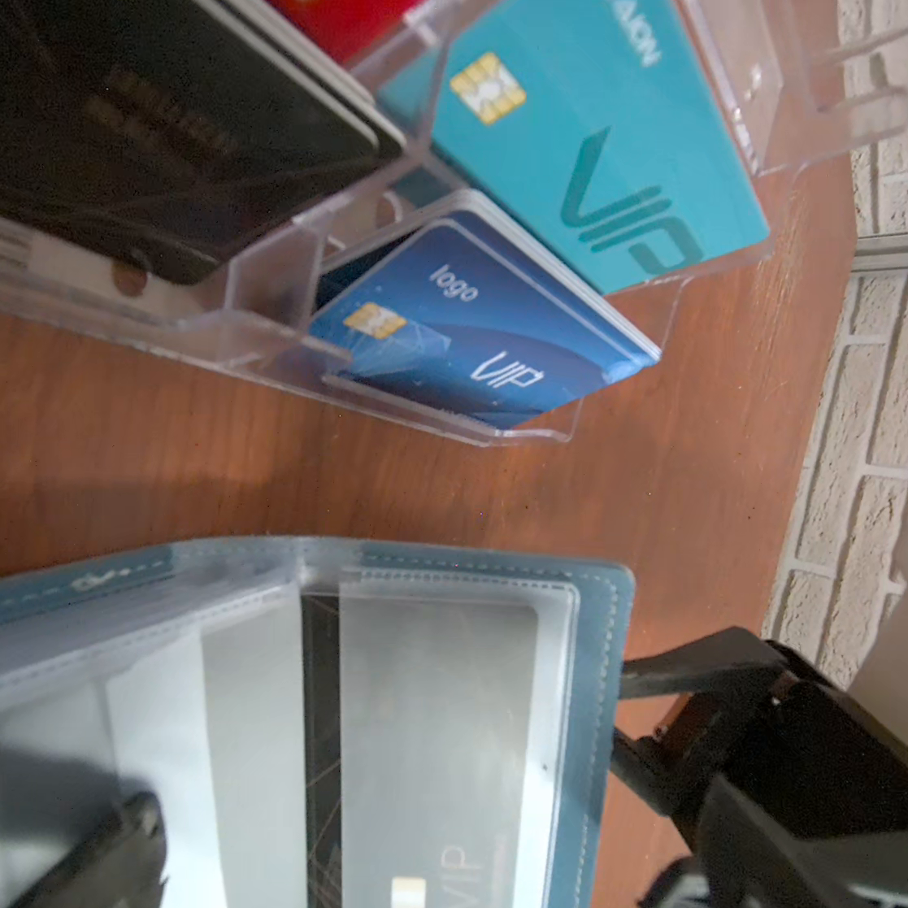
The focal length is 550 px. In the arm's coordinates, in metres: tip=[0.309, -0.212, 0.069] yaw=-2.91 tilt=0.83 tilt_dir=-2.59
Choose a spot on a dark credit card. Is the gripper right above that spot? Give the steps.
Dark credit card: pixel (429, 755)
Where the gripper would land: (304, 725)
Offset right in the picture ≈ 0.019 m
Offset up in the picture ≈ -0.007 m
Picture right, in the arm's axes = (cos(yaw), sin(yaw)) = (cos(-2.91), sin(-2.91)) = (-0.973, -0.230)
Picture up, in the arm's axes = (-sin(yaw), cos(yaw)) = (0.230, -0.973)
Move = offset right × picture right + offset up × picture up = 0.019 × (-0.973, -0.230) + (-0.007) × (0.230, -0.973) = (-0.020, 0.002) m
Target = tip + move = (0.309, -0.212) + (-0.020, 0.002) = (0.289, -0.210) m
Distance to move = √((-0.020)² + 0.002²) = 0.02010 m
Lined up (within 0.02 m)? 0.02010 ≥ 0.02, so no
